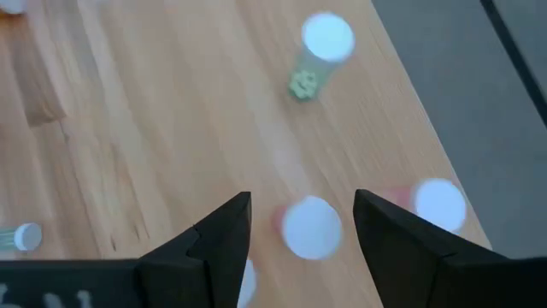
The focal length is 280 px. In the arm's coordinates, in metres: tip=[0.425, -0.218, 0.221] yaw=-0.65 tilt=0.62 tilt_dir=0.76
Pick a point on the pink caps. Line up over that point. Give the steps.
Pink caps: pixel (312, 227)
Spot straight below the gripper: (297, 205)
Offset right in the image ≈ 0.006 m
Offset up in the image ≈ -0.010 m
Image right, in the arm's axes = (cos(yaw), sin(yaw)) = (cos(-0.65), sin(-0.65)) = (0.796, -0.605)
Image up, in the arm's axes = (-sin(yaw), cos(yaw)) = (0.605, 0.796)
Move = offset right × image right + offset up × image up = 0.006 × (0.796, -0.605) + (-0.010) × (0.605, 0.796) = (-0.001, -0.012) m
Goal = tip + move = (0.425, -0.218) + (-0.001, -0.012) = (0.424, -0.230) m
Length of the move = √((-0.001)² + (-0.012)²) = 0.012 m
Lined up before moving (within 0.02 m)? 0.012 < 0.02, so yes
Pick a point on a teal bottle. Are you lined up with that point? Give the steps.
Teal bottle: pixel (318, 52)
Spot straight below the gripper: (297, 205)
Offset right in the image ≈ 0.011 m
Offset up in the image ≈ 0.075 m
Image right, in the arm's axes = (cos(yaw), sin(yaw)) = (cos(-0.65), sin(-0.65)) = (0.796, -0.605)
Image up, in the arm's axes = (-sin(yaw), cos(yaw)) = (0.605, 0.796)
Move = offset right × image right + offset up × image up = 0.011 × (0.796, -0.605) + 0.075 × (0.605, 0.796) = (0.054, 0.053) m
Goal = tip + move = (0.425, -0.218) + (0.054, 0.053) = (0.479, -0.165) m
Length of the move = √(0.054² + 0.053²) = 0.076 m
Lined up (within 0.02 m)? 0.076 ≥ 0.02, so no
